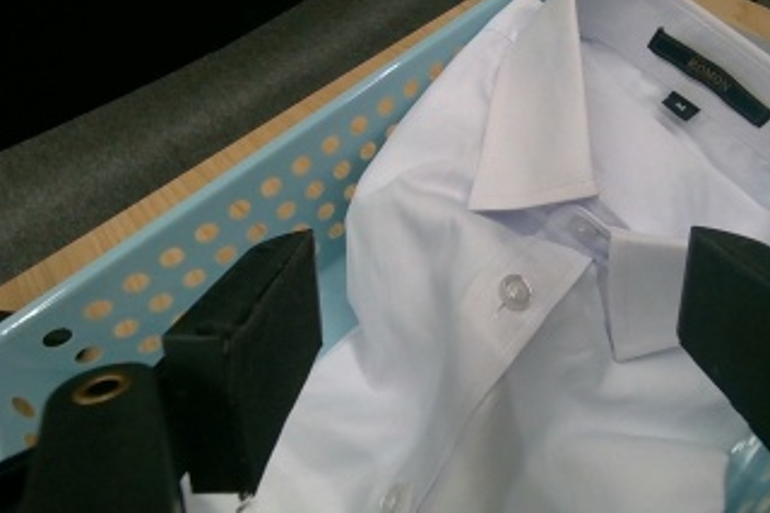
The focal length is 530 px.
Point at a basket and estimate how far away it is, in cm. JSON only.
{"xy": [92, 326], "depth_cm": 18.8}
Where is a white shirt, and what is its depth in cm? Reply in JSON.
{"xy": [511, 396], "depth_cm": 15.0}
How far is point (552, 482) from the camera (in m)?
0.16
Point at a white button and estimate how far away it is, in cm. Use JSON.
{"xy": [513, 290], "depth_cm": 16.1}
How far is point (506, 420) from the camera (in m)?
0.15
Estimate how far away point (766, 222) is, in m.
0.22
